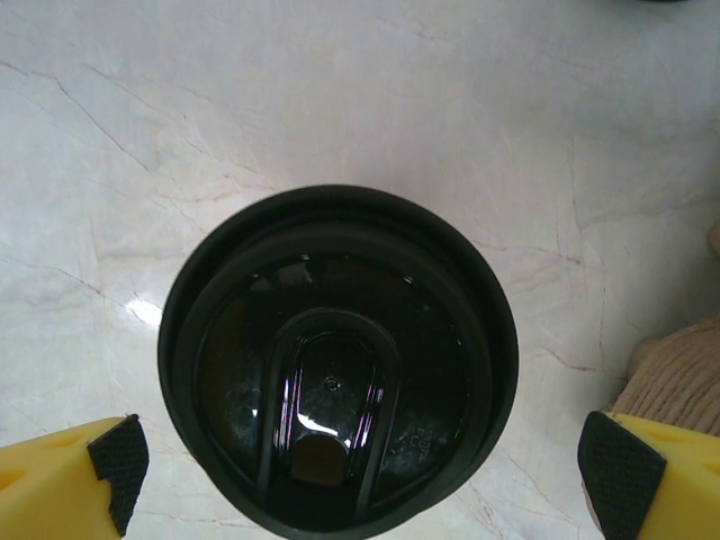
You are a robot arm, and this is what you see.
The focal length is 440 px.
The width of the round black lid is 8 cm.
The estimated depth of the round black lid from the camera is 10 cm.
